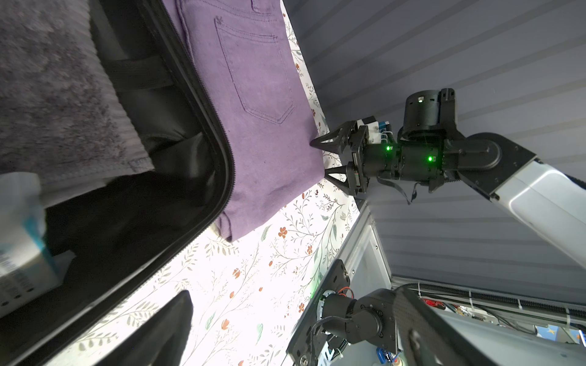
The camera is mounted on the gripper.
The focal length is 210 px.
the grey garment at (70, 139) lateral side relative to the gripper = left
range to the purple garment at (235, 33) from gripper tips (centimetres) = 33.6
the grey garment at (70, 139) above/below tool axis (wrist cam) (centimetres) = up 5.3
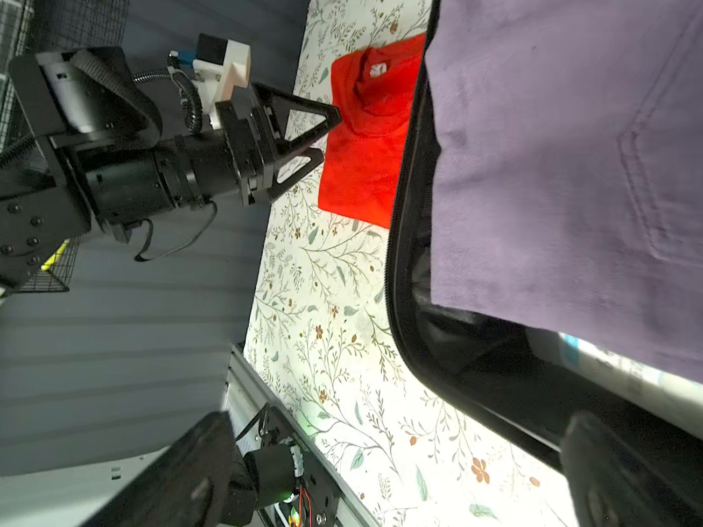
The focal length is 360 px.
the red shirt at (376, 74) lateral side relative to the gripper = left
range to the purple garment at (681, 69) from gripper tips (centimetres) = 20.0
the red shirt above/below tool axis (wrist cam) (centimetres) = up 4.4
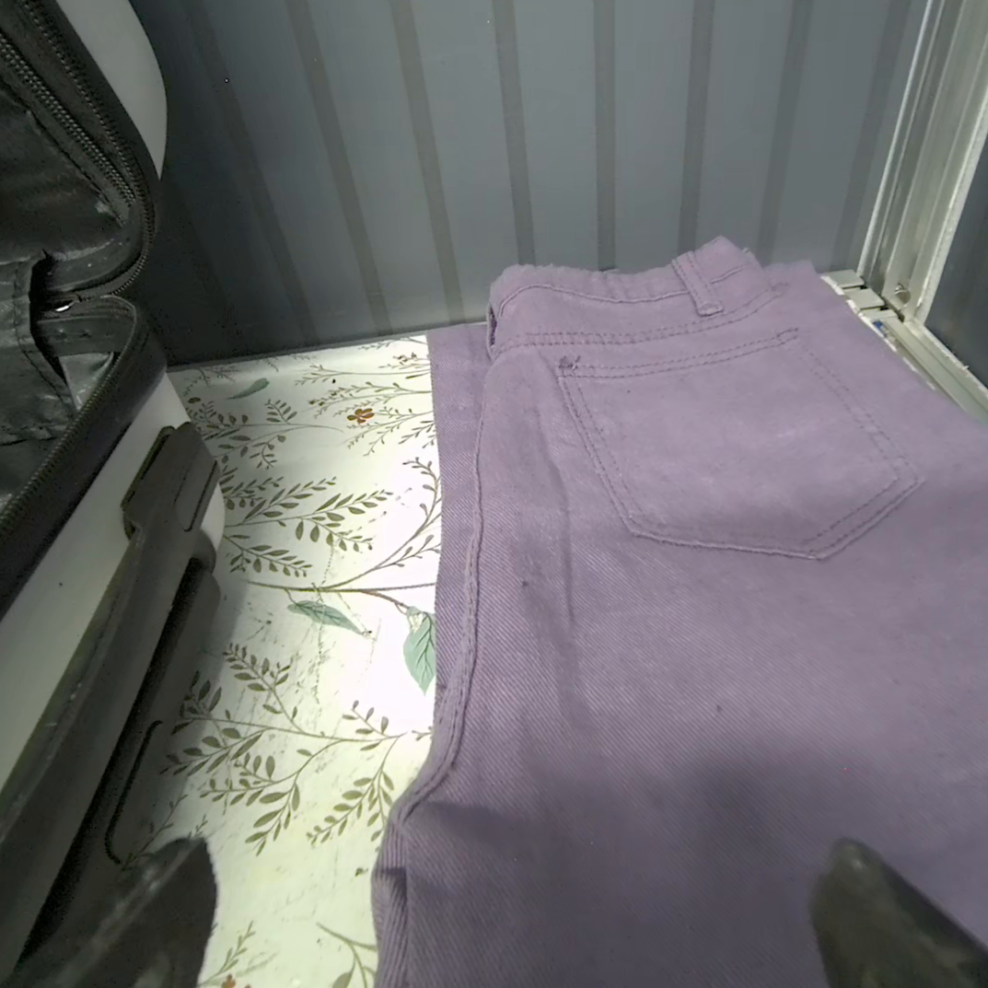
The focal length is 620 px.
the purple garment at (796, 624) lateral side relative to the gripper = right
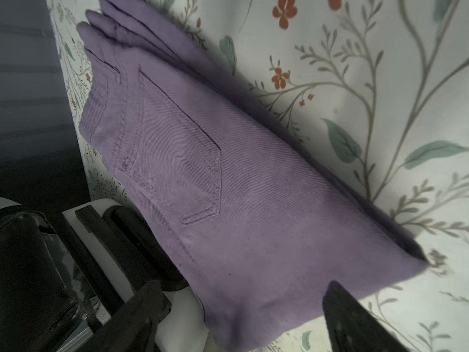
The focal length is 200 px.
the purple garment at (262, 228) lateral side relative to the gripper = right
